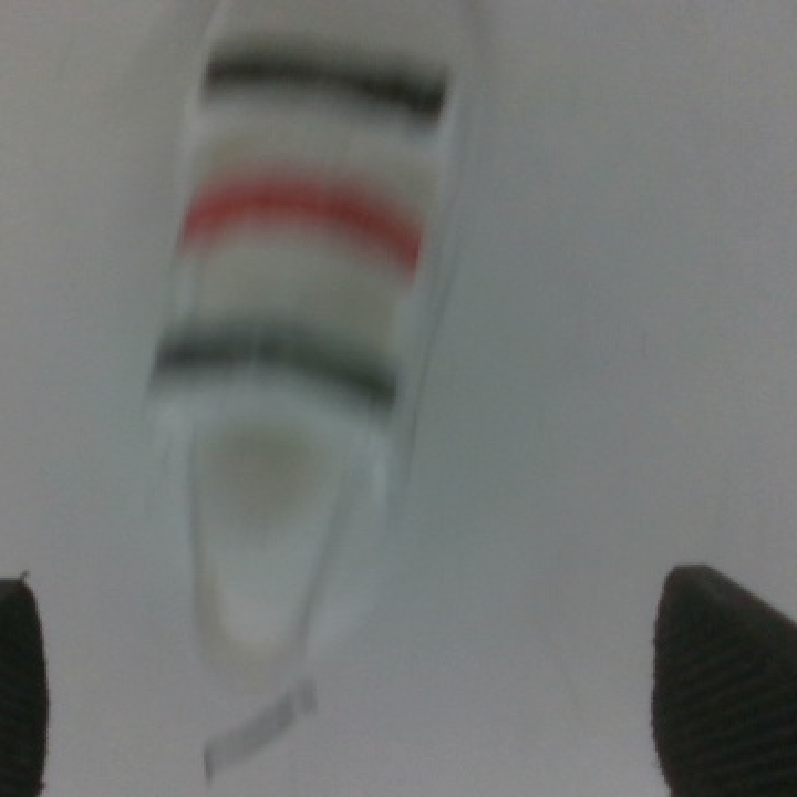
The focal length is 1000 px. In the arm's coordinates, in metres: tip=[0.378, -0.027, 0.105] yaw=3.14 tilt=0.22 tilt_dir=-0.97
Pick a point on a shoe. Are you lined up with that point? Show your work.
Shoe: pixel (293, 355)
Going straight down, the gripper lands at: (391, 461)
Gap right in the image ~ -0.016 m
Gap up in the image ~ 0.025 m
Image right, in the arm's axes = (cos(yaw), sin(yaw)) = (cos(3.14), sin(3.14)) = (-1.000, 0.002)
Image up, in the arm's axes = (-sin(yaw), cos(yaw)) = (-0.002, -1.000)
Move = gap right * image right + gap up * image up = -0.016 * (-1.000, 0.002) + 0.025 * (-0.002, -1.000) = (0.016, -0.025) m
New position = tip + move = (0.378, -0.027) + (0.016, -0.025) = (0.394, -0.052) m
Length of the move = sqrt(0.016**2 + (-0.025)**2) = 0.030 m
Lined up (within 0.02 m)? 0.030 >= 0.02, so no
